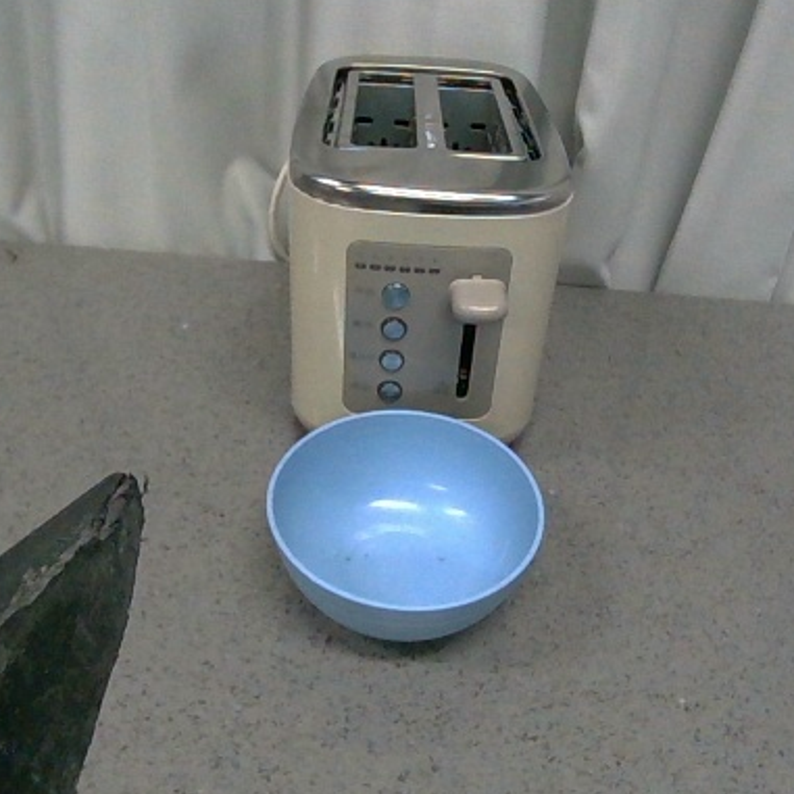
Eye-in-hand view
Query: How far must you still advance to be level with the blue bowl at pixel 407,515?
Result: 27.8 cm
